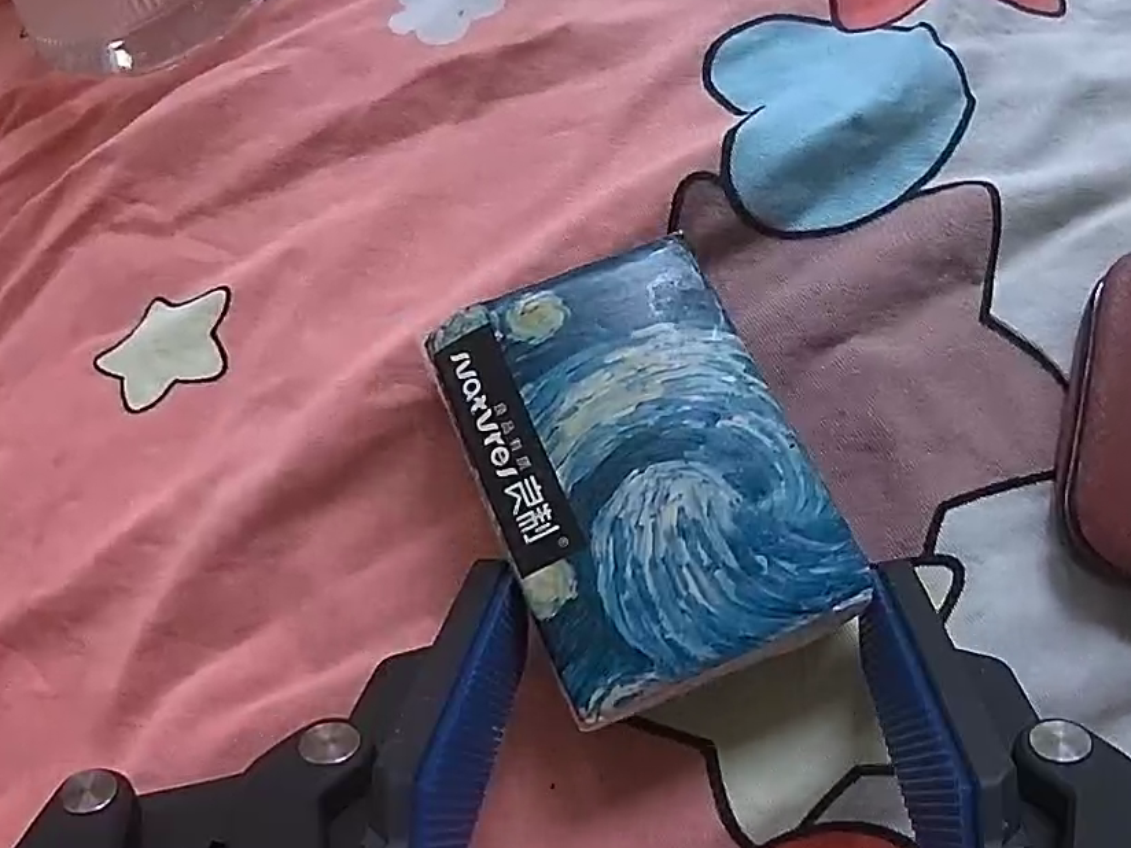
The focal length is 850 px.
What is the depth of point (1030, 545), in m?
0.129
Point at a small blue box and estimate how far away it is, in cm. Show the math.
Location: (671, 533)
Endpoints: (500, 531), (781, 414)
Span in the image = sqrt((781 - 500)^2 + (531 - 414)^2) = 304 px
Physical span: about 4.2 cm
Depth = focal length * physical span / span in the image = 850 * 4.2 / 304 = 11.7 cm
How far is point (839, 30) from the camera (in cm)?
17.3
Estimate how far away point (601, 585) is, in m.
0.107
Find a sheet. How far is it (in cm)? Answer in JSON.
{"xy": [39, 441], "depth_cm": 14.1}
